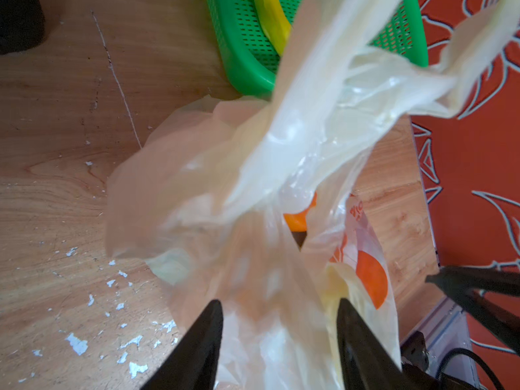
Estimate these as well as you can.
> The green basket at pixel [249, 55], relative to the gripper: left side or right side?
left
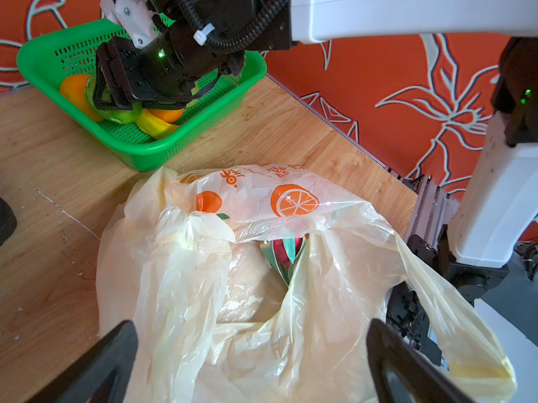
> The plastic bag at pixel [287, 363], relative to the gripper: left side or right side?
right
